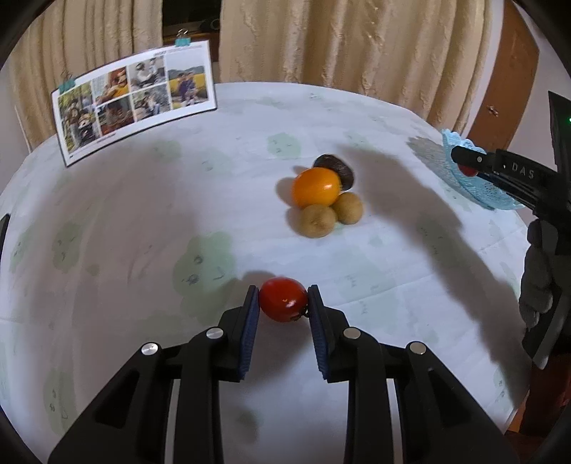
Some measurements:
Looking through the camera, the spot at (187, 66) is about 10.3 in away.
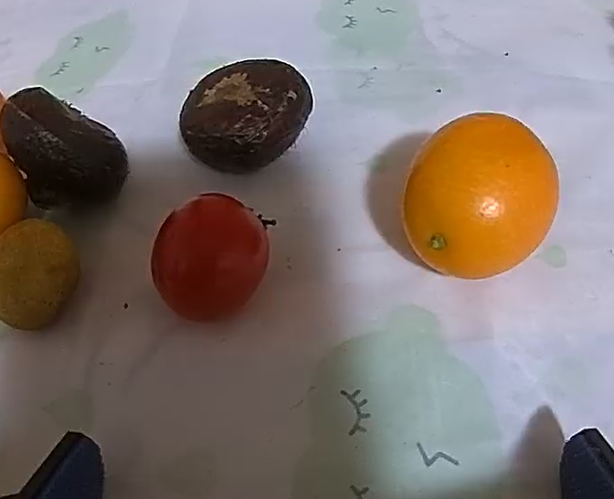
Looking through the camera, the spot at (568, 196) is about 6.1 in away.
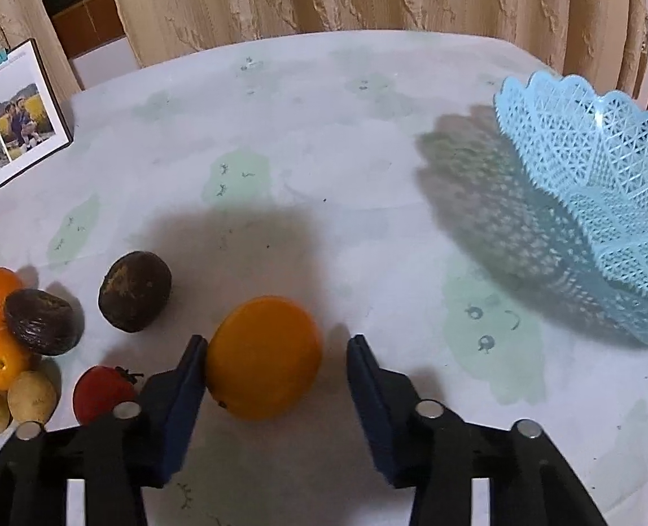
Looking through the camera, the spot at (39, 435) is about 2.1 in away.
